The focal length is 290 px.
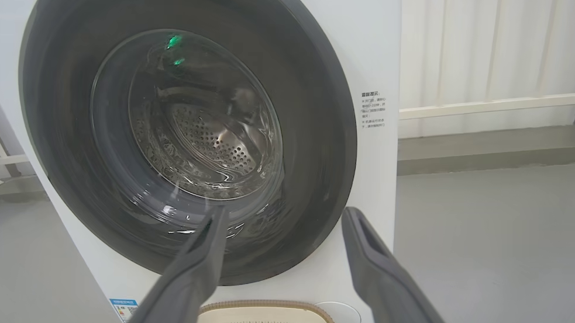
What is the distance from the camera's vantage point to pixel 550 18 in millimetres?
1105

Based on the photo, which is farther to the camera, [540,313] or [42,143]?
[540,313]

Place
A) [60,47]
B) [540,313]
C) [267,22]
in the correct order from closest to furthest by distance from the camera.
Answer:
[267,22] → [60,47] → [540,313]

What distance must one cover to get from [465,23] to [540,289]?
974mm

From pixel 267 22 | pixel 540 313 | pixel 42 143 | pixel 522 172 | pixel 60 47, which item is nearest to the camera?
pixel 267 22

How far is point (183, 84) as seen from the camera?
16.77 inches

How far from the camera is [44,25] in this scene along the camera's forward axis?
0.353 m

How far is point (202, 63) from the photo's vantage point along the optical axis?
1.312 ft

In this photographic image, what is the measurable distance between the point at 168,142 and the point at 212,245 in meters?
0.432

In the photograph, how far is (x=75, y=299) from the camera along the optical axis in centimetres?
77.6

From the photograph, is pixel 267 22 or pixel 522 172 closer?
pixel 267 22

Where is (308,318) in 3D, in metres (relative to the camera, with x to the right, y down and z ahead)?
(0.039, 0.289, 0.507)

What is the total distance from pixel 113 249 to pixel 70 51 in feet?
1.038

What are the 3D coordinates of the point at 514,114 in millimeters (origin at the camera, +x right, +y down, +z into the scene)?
(1023, -210, 1340)

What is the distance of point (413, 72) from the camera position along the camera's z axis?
124.8cm

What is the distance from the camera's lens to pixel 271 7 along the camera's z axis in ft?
1.026

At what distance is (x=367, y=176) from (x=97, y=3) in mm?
402

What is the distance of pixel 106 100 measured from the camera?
0.427 m

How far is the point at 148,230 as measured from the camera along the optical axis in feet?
1.534

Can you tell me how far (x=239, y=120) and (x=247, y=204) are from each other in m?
0.136

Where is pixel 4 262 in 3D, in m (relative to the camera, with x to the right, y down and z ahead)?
(-1.091, 0.384, 1.000)

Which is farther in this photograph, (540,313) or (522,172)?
(522,172)

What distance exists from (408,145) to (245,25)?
118.8cm
